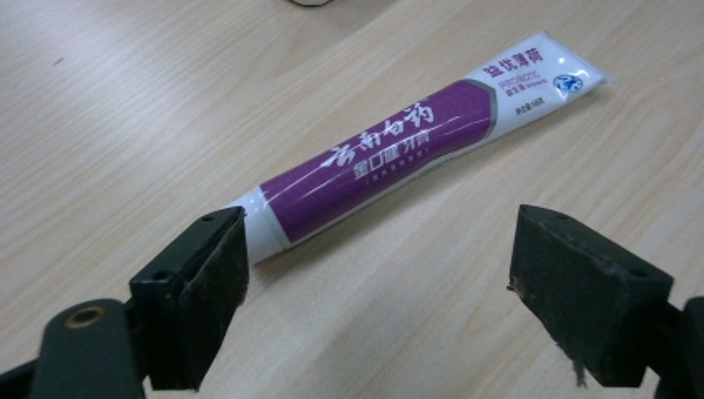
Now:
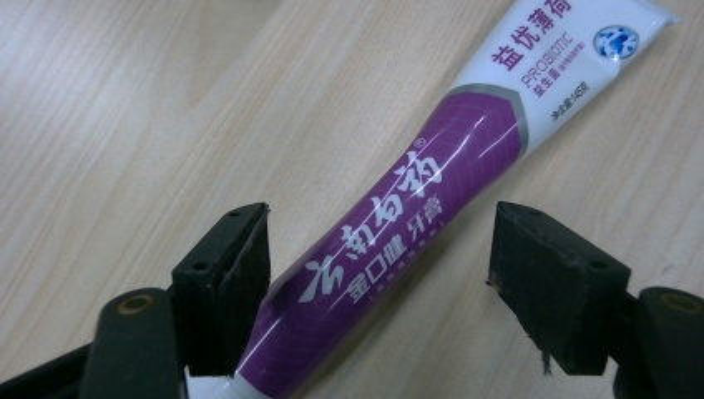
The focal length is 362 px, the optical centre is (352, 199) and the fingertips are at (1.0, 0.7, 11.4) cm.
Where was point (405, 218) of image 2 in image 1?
[403, 136]
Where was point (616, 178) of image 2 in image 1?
[559, 169]
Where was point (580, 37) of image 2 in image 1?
[545, 76]
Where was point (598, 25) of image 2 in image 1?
[558, 73]
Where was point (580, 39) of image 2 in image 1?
[544, 77]
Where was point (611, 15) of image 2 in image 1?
[568, 69]
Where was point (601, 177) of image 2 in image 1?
[549, 166]
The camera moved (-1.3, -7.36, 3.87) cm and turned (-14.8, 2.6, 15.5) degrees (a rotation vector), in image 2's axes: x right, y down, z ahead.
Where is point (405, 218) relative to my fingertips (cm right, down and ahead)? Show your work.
In image 1: (403, 136)
Lens distortion: small
Corrected for the turn = (403, 136) rotated by (14.8, -2.6, -15.5) degrees = (357, 24)
Shift in y = 24 - 218 = -194 px
Pixels from centre = 24 - 199 = -175 px
Depth = (focal length * move down - pixels from centre * move ahead) / shift = (362 * (-7.36) - (-175) * 3.87) / (-194) = (-2664.32 - (-677.25)) / (-194) = -1987.07 / (-194) = 10.2 cm
Right of the camera = (x - centre x) * depth / focal length = (405 - 352) * 10.2 / 362 = 1.5 cm
Down from the camera = (y - centre y) * depth / focal length = (218 - 199) * 10.2 / 362 = 0.5 cm
Offset = (right, down, depth) - fingertips = (1.5, 0.5, 10.2) - (1.0, 0.7, 11.4) = (0.5, -0.2, -1.2) cm
Between the fingers? yes
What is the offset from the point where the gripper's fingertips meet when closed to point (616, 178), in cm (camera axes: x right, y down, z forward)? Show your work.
In image 1: (559, 169)
Lens distortion: small
Corrected for the turn = (559, 169) rotated by (14.8, -2.6, -15.5) degrees = (524, 17)
Shift in y = 17 - 178 = -161 px
Pixels from centre = 17 - 199 = -182 px
Depth = (focal length * move down - pixels from centre * move ahead) / shift = (362 * (-7.36) - (-182) * 3.87) / (-161) = (-2664.32 - (-704.34)) / (-161) = -1959.98 / (-161) = 12.2 cm
Right of the camera = (x - centre x) * depth / focal length = (616 - 352) * 12.2 / 362 = 8.9 cm
Down from the camera = (y - centre y) * depth / focal length = (178 - 199) * 12.2 / 362 = -0.7 cm
Offset = (right, down, depth) - fingertips = (8.9, -0.7, 12.2) - (1.0, 0.7, 11.4) = (7.9, -1.4, 0.8) cm
Between the fingers? no
